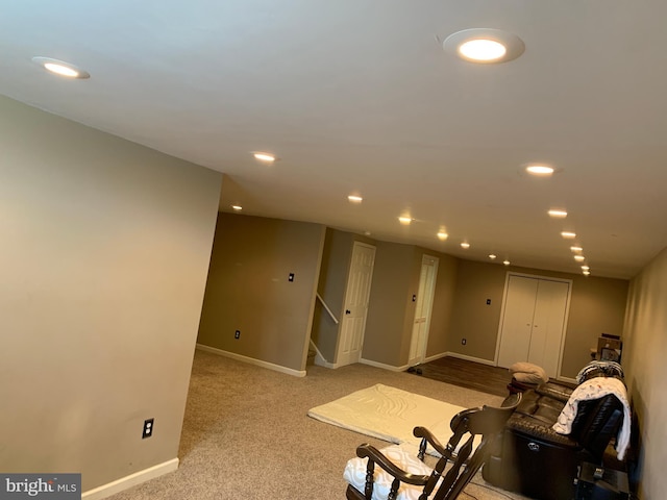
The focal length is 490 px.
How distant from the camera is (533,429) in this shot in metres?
3.91

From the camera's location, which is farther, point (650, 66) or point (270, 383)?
point (270, 383)

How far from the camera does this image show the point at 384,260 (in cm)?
819

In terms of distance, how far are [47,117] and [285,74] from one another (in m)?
1.61

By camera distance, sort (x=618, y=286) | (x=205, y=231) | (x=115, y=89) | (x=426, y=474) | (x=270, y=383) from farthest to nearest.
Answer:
(x=618, y=286)
(x=270, y=383)
(x=205, y=231)
(x=426, y=474)
(x=115, y=89)

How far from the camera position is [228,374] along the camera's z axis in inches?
243

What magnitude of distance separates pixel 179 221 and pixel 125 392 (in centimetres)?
112

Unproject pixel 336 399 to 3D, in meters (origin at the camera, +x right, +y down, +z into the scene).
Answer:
(0.03, 1.76, 5.75)

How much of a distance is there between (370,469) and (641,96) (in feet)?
6.91

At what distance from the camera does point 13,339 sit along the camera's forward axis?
2.43 meters

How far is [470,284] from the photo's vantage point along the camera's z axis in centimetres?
1063

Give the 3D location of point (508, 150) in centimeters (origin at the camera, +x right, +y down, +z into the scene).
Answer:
(69, -39, 193)

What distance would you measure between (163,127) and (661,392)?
3.37 metres

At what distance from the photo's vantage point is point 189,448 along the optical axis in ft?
12.7

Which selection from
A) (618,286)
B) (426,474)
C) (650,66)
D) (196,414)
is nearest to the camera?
(650,66)

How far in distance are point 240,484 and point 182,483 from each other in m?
0.38

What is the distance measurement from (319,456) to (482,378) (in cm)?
532

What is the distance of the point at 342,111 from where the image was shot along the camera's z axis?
68.5 inches

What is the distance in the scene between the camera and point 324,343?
7.47 metres

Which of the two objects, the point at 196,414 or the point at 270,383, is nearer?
the point at 196,414

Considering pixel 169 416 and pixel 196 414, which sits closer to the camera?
pixel 169 416

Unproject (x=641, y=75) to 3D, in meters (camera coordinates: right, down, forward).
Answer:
(0.73, -0.41, 1.15)

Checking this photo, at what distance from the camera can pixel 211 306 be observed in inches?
286
